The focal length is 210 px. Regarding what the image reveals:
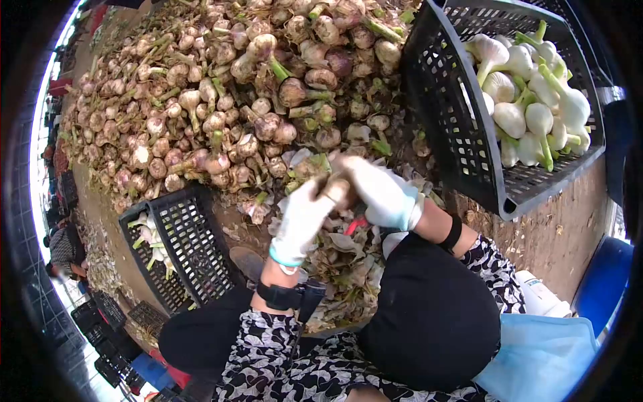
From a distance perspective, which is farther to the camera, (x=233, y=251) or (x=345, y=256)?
(x=233, y=251)

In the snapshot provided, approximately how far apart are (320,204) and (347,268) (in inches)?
11.27

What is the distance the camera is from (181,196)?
0.47 m

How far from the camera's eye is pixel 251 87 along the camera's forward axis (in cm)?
45.6

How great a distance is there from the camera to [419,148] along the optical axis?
17.02 inches

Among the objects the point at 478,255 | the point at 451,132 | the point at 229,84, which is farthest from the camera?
the point at 229,84

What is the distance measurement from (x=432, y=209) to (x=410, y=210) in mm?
38

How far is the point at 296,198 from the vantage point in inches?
11.31

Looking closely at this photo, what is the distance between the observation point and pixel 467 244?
250 mm

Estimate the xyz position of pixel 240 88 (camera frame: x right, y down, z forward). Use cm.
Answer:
(-21.4, -26.4, 44.3)

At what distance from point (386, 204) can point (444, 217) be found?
0.309 feet

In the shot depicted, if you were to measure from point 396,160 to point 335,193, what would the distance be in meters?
0.29

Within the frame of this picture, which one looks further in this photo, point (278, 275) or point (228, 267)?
point (228, 267)

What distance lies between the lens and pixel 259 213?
0.55 metres

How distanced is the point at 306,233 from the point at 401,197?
0.437ft

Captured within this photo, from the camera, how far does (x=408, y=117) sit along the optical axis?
454 millimetres

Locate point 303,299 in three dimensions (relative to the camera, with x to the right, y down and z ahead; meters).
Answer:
(-0.030, 0.154, 0.271)

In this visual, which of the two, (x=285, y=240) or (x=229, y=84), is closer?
(x=285, y=240)

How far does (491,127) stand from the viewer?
0.16 meters

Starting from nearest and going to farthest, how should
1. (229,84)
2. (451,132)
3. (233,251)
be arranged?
(451,132), (229,84), (233,251)

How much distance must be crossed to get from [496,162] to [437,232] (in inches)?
5.14

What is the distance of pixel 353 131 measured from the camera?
17.87 inches

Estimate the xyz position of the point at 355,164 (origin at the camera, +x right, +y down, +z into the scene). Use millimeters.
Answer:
(42, -40, 282)
